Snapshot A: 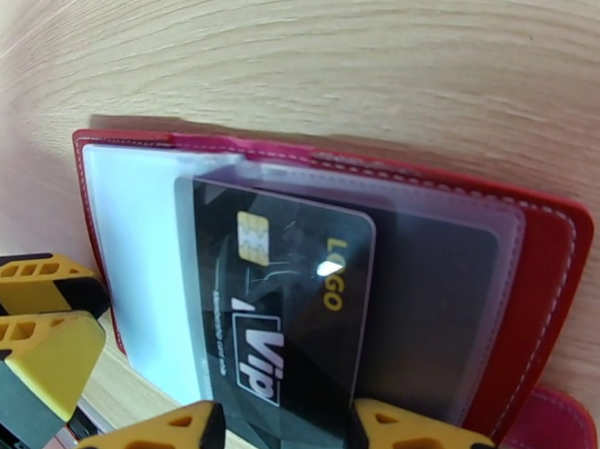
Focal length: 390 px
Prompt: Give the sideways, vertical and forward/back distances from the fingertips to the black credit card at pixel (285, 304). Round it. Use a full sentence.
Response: In the end effector's own frame, reaching the black credit card at pixel (285, 304) takes a move of 0 centimetres left, 3 centimetres up and 1 centimetre forward.

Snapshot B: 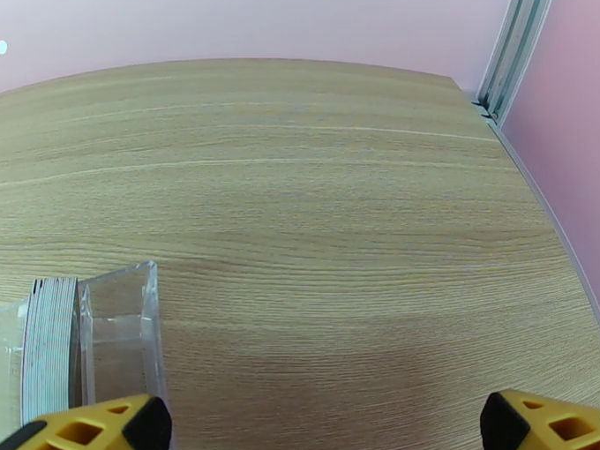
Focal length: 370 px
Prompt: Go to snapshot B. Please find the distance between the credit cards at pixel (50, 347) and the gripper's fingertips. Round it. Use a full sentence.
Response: Distance from the claw tips to the credit cards at pixel (50, 347) is estimated at 10 centimetres.

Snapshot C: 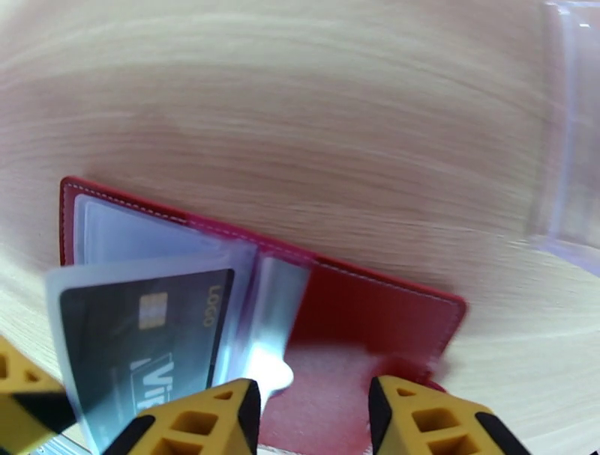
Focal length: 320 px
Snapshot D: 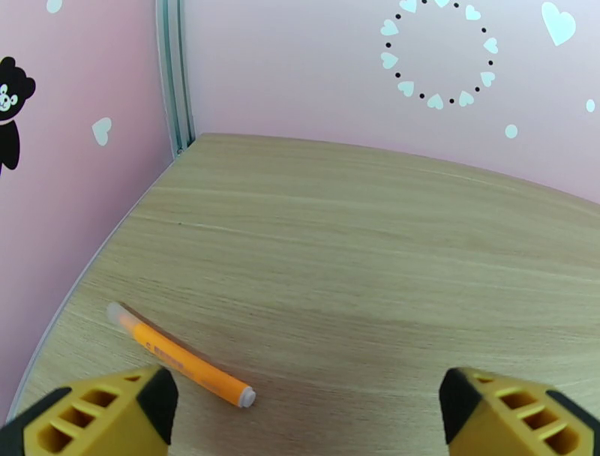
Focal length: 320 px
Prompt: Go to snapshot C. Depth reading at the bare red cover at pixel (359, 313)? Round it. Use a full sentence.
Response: The distance between the lens and the bare red cover at pixel (359, 313) is 11 centimetres.

